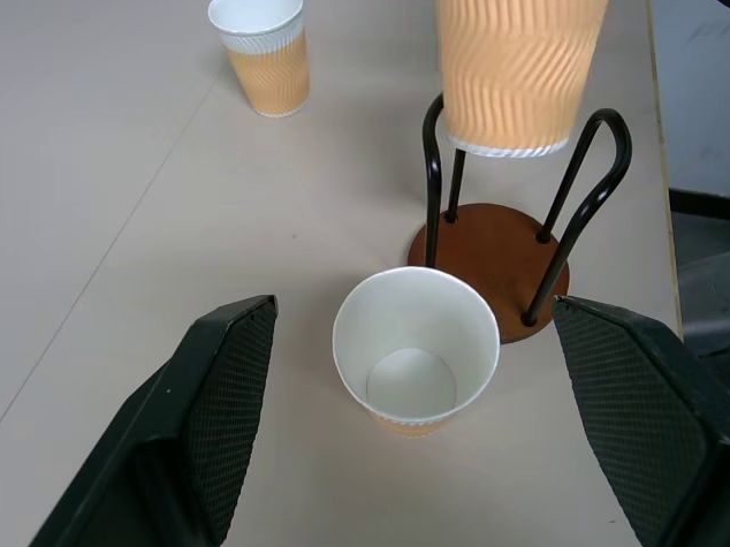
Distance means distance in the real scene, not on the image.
the spot at (213, 196) to the spot at (677, 348) straight line	14 in
camera-to-spot at (213, 196) distance	15 in
the spot at (248, 166) depth from viewpoint	15 in
greater camera distance (the spot at (677, 348), the spot at (410, 473))	the spot at (410, 473)
